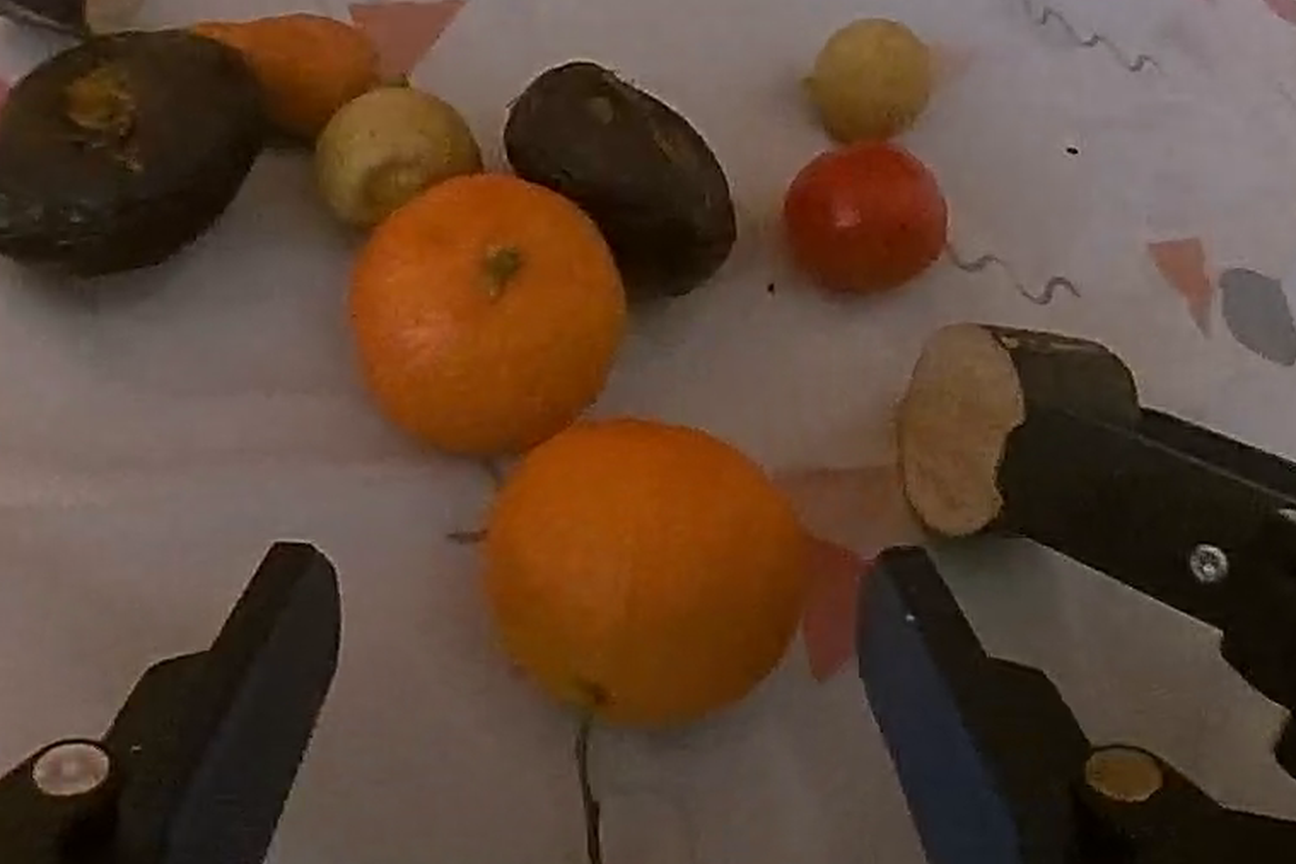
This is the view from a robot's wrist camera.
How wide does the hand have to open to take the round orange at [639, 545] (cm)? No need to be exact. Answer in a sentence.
That'd be about 4 cm.
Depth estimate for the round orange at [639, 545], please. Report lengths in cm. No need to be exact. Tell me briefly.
Close to 12 cm.
